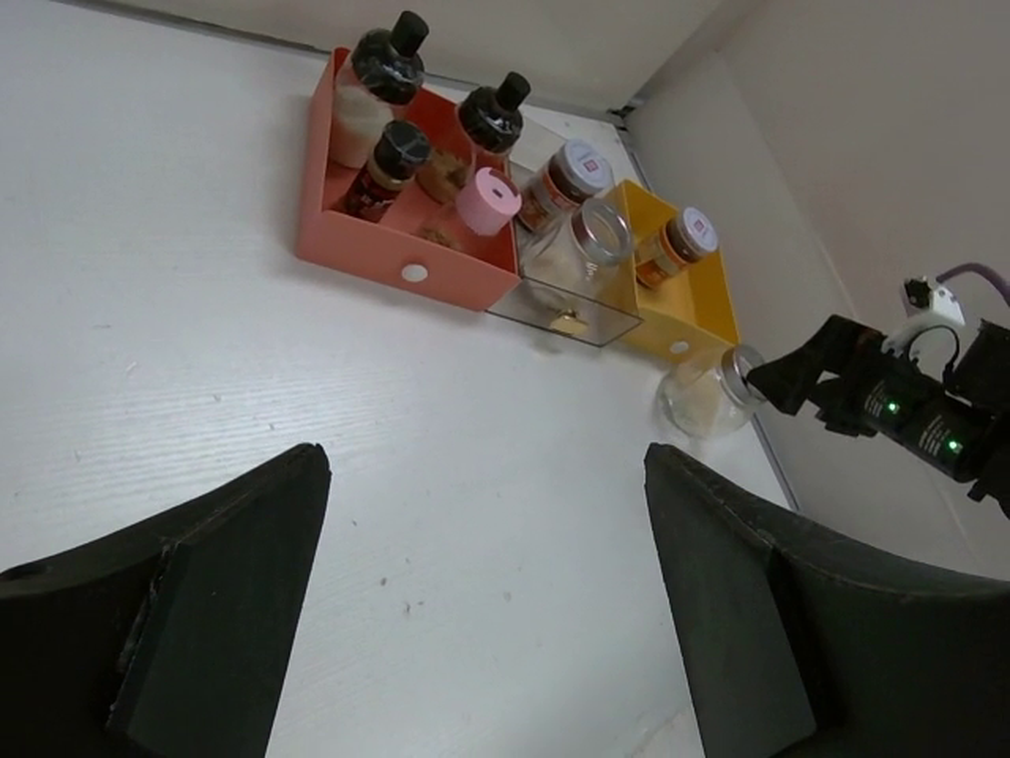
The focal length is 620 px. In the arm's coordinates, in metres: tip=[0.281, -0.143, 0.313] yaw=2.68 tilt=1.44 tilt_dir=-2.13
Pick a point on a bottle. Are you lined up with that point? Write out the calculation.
Bottle: at (381, 78)
Spot straight below the gripper: (211, 623)
Offset right in the picture ~ 0.016 m
Offset up in the picture ~ 0.398 m
Picture right, in the arm's axes = (cos(yaw), sin(yaw)) = (cos(2.68), sin(2.68)) = (-0.895, 0.445)
Picture up, in the arm's axes = (-sin(yaw), cos(yaw)) = (-0.445, -0.895)
Move = offset right * picture right + offset up * picture up = 0.016 * (-0.895, 0.445) + 0.398 * (-0.445, -0.895) = (-0.191, -0.349) m
New position = tip + move = (0.281, -0.143) + (-0.191, -0.349) = (0.090, -0.492) m
Distance to move = sqrt((-0.191)**2 + (-0.349)**2) = 0.398 m
Lined up (within 0.02 m)? 0.398 >= 0.02, so no
